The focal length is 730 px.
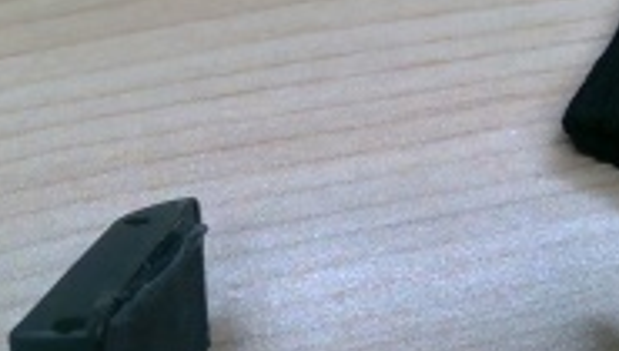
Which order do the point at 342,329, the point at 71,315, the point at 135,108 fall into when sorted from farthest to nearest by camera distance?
1. the point at 135,108
2. the point at 342,329
3. the point at 71,315

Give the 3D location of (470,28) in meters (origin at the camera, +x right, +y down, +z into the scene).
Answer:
(0.030, -0.027, 0.135)

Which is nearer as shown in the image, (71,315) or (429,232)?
(71,315)

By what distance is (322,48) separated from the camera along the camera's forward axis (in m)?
0.133

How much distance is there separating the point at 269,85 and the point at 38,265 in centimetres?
4.8

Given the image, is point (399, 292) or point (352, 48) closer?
point (399, 292)

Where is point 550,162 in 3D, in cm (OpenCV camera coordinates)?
(4.0, -0.2, 11.9)

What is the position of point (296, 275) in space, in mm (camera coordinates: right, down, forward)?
(-2, 15, 110)

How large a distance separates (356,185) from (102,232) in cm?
4.1

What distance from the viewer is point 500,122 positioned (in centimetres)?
12.4

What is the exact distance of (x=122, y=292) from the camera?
0.228 feet

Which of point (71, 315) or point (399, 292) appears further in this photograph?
point (399, 292)

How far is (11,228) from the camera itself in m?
0.116

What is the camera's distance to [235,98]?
0.128 meters

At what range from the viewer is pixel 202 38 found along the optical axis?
13.6 centimetres

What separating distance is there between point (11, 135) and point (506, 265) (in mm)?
84

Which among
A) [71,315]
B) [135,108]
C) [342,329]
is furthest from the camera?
[135,108]

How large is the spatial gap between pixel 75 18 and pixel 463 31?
7.2cm

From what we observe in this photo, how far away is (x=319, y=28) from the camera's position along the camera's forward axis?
0.136 meters

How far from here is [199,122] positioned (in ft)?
0.412

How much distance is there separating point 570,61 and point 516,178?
28 mm

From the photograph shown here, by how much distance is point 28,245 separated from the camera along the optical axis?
11.4cm
